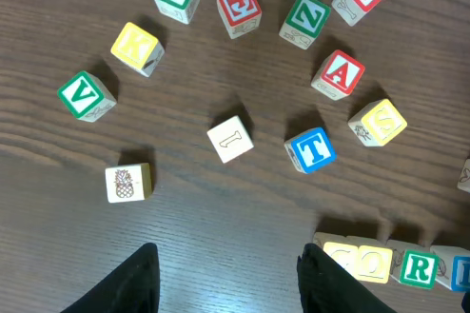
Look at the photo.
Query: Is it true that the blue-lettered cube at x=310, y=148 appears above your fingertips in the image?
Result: yes
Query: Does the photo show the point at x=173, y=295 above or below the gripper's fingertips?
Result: below
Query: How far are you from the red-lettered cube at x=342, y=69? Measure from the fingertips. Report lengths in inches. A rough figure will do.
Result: 9in
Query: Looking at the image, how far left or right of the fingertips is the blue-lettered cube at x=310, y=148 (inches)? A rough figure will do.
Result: right by 3in
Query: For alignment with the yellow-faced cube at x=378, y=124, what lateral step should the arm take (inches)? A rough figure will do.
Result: right by 5in
